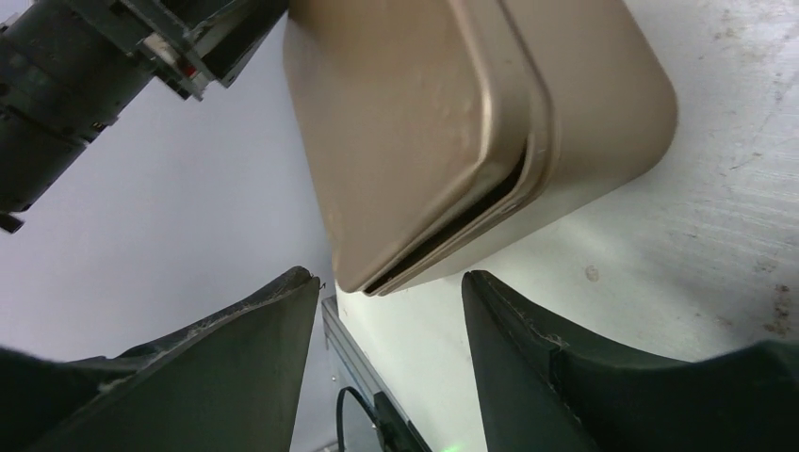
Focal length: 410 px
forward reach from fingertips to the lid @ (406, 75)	0.043 meters.
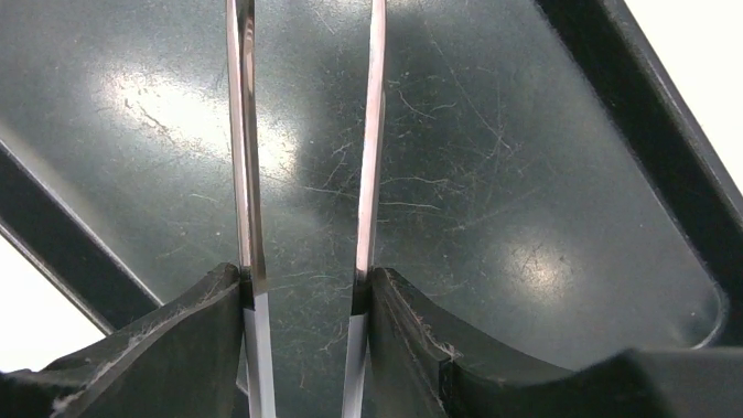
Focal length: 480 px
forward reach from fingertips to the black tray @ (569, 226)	0.045 meters.
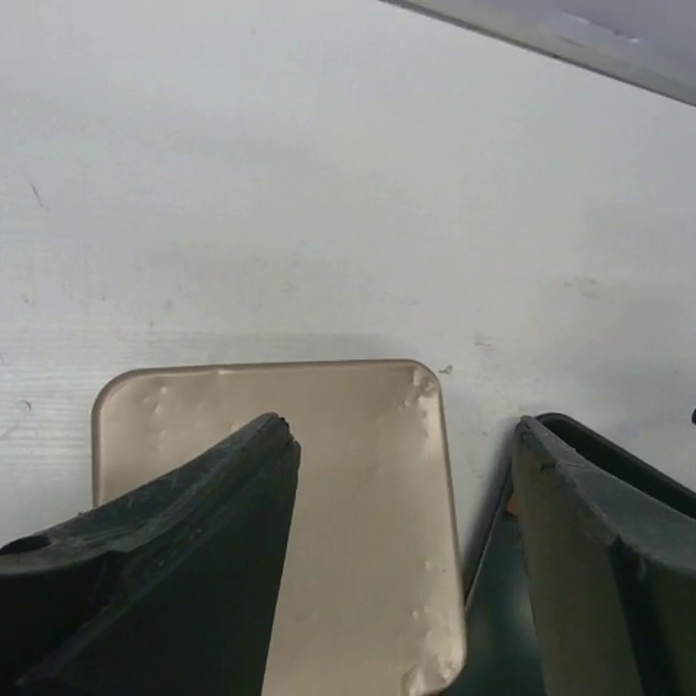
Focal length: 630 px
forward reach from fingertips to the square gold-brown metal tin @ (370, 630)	0.013 meters.
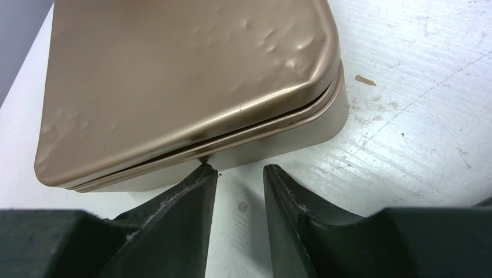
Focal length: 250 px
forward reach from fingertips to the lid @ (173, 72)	0.020 meters.
